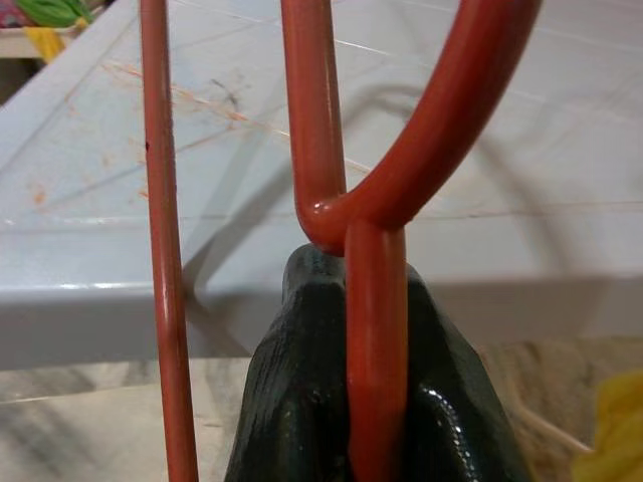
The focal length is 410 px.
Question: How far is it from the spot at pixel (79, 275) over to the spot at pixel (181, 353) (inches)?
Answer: Around 1.5 inches.

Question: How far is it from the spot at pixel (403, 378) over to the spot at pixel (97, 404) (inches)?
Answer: Around 40.5 inches.

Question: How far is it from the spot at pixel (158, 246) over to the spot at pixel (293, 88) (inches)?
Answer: Around 2.5 inches.

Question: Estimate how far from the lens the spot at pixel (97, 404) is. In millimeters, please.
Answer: About 883 millimeters from the camera.

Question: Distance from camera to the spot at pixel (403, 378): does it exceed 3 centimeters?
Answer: Yep.

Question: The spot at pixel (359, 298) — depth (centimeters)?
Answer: It's about 5.6 centimeters away.

